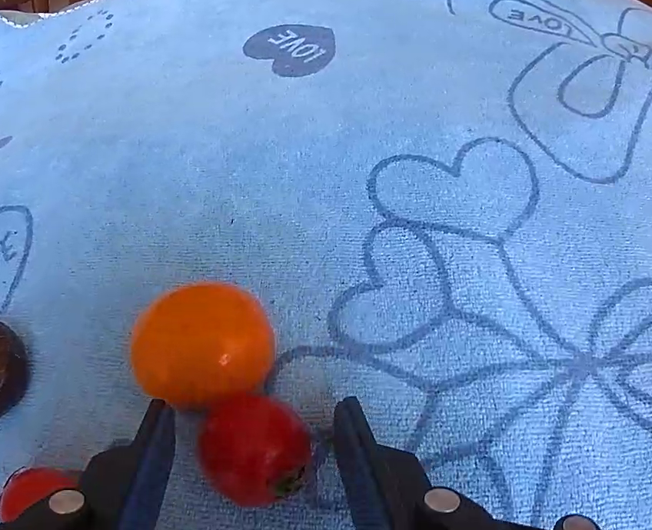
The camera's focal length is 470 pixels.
Tell me whether pixel (14,64) is closer to the camera than pixel (343,523). Nope
Need depth of pixel (640,326) from the camera. Report lengths in m. Leave out the unit. 0.143
Looking at this photo, what's the depth of pixel (517,288)? Report lengths in m. Leave out the unit. 0.156
Tell which is farther away: pixel (358,14) or pixel (324,123). pixel (358,14)
Give me the range from the camera to pixel (375,480). Report lengths in m. Leave out the unit. 0.086
Say how far pixel (14,64) is from pixel (358,14). Report lengths in m. Leave out the unit. 0.316
how far apart pixel (375,480) and pixel (640,326)
Report lengths in m. Leave out the unit. 0.121
